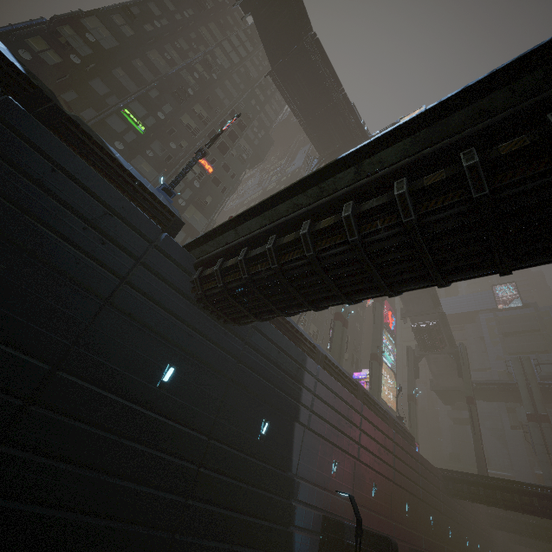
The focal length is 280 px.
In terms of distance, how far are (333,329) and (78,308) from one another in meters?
24.1

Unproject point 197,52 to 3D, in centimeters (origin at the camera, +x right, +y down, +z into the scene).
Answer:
(-955, -2710, 3361)

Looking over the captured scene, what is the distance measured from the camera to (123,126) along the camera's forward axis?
22.3 metres

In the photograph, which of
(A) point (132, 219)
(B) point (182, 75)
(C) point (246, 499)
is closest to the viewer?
(A) point (132, 219)

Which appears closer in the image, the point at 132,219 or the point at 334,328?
the point at 132,219

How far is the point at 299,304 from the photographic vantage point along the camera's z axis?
9852mm

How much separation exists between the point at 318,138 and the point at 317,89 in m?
4.94

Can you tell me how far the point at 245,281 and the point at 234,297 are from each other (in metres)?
1.37

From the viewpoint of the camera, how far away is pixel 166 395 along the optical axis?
1005 cm

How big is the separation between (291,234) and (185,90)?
27.8m

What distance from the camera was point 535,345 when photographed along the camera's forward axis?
51.7 meters

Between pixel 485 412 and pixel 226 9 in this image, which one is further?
pixel 485 412

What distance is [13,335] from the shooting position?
7394 mm

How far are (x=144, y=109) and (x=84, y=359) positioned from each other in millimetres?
23847

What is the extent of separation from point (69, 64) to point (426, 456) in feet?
276

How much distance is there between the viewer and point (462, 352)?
40873 millimetres

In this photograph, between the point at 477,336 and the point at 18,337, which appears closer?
the point at 18,337

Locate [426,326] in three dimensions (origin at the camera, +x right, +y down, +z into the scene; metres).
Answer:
(22.60, 7.51, 41.59)

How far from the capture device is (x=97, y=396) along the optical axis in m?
8.30

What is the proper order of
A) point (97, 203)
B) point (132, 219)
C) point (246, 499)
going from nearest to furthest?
point (97, 203)
point (132, 219)
point (246, 499)

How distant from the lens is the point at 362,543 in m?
12.7

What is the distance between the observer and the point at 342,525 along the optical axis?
44.5ft

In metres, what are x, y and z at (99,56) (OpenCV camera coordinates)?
(-13.99, -17.37, 21.95)
